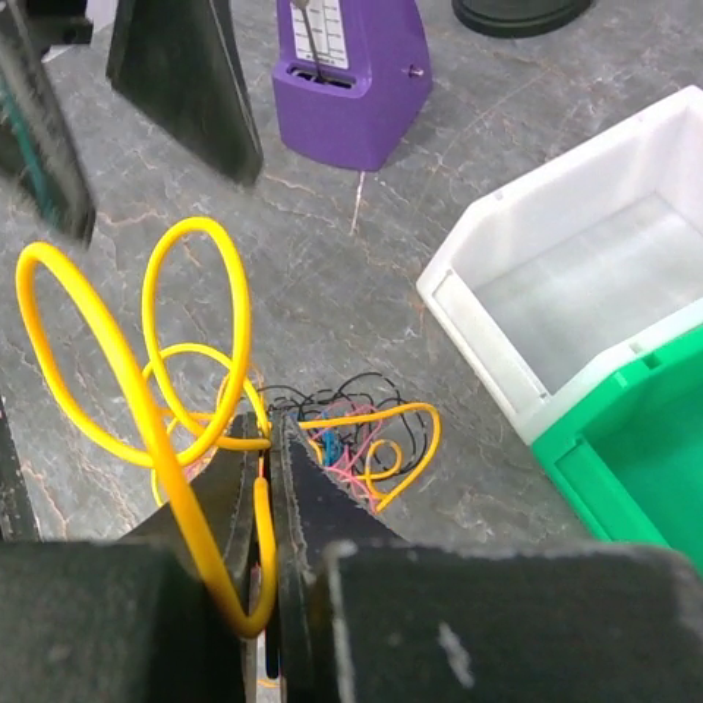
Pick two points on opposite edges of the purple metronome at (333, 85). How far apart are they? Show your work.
Actual size ≈ 12.4 cm
Edge pixels: (274, 85), (431, 85)
Apparent size = 431 − 274 = 157 px
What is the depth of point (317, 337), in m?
0.43
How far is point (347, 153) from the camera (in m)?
0.48
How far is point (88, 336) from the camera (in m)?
0.49
